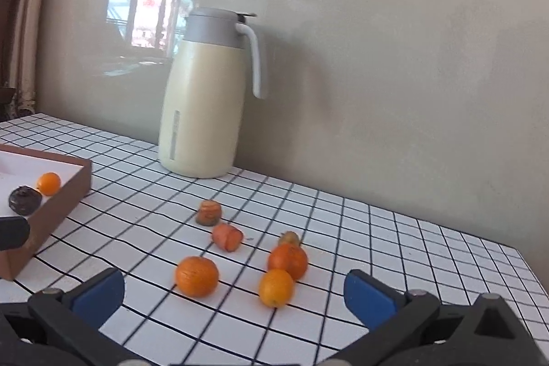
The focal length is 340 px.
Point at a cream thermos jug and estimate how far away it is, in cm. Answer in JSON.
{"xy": [204, 96], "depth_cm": 51.6}
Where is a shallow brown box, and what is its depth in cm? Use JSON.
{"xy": [61, 196], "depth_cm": 36.4}
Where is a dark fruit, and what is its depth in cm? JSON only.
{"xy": [25, 199], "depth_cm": 35.8}
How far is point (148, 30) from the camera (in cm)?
66.2
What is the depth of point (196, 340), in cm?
26.0
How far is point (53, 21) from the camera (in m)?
0.74
